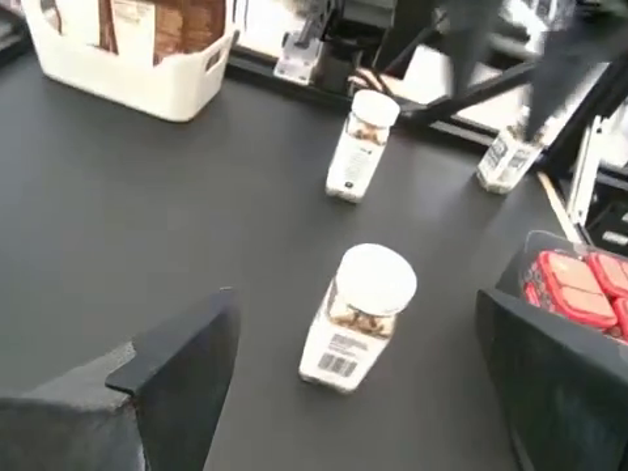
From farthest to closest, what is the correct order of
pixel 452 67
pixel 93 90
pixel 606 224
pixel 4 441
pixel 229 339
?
pixel 606 224
pixel 93 90
pixel 452 67
pixel 229 339
pixel 4 441

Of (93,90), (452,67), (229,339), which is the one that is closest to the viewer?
(229,339)

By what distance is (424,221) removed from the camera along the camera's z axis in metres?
0.473

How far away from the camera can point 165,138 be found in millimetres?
452

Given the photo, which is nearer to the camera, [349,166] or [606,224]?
[349,166]

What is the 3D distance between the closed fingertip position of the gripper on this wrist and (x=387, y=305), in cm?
12.9

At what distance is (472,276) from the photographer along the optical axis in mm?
429

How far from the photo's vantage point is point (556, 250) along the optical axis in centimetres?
35.9

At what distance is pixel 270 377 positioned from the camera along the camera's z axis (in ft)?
0.961

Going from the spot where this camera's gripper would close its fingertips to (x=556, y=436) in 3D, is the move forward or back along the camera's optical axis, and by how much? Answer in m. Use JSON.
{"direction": "back", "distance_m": 0.034}

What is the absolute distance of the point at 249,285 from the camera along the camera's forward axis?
345 mm

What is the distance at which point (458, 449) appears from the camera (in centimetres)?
29.2

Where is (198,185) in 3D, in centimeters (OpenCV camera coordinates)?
(-11.3, -4.9, 41.4)

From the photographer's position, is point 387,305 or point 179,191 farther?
point 179,191

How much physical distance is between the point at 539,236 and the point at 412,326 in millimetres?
133

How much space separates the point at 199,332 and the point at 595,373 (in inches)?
2.66

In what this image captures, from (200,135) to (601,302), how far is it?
411 millimetres

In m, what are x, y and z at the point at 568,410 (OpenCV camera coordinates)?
(0.044, 0.030, 0.072)

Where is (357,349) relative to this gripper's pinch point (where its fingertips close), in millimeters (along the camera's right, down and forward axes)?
(16, 50, 149)

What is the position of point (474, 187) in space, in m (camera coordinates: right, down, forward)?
(0.211, -0.063, 0.555)

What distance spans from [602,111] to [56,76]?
26.96 inches

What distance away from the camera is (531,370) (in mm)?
82

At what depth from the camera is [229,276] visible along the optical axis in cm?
34.6

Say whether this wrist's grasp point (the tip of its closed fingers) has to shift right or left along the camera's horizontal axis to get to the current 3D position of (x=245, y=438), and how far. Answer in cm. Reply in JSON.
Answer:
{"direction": "left", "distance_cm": 5.3}

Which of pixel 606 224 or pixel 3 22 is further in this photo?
pixel 606 224

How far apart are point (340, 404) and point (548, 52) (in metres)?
0.258

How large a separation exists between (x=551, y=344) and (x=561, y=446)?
0.018 meters
